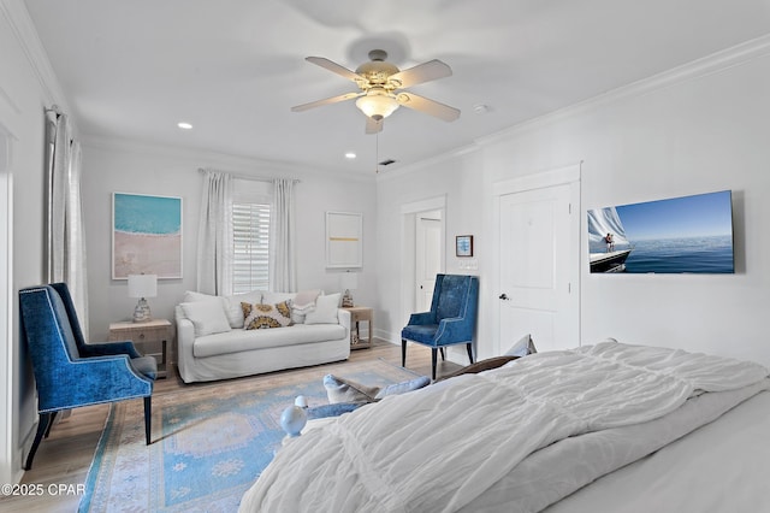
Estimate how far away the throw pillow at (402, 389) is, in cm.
156.6
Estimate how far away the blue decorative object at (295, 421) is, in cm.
125.2
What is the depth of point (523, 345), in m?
2.148
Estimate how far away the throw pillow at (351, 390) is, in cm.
159.1
